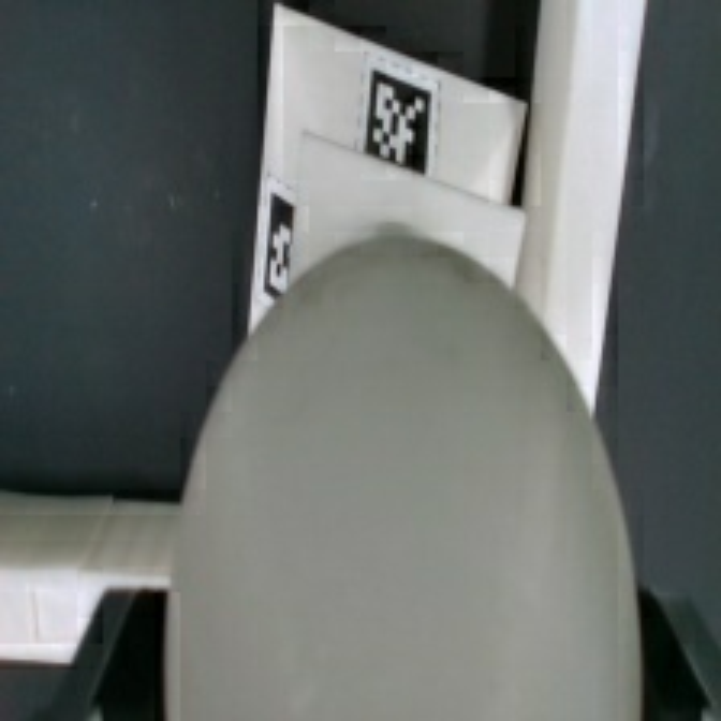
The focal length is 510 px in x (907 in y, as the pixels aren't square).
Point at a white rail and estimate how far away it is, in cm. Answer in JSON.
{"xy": [587, 194], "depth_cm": 16.0}
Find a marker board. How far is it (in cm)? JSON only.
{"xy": [403, 82], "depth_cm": 17.0}
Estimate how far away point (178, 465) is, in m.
0.198
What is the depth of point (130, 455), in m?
0.196
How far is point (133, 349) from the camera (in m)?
0.189
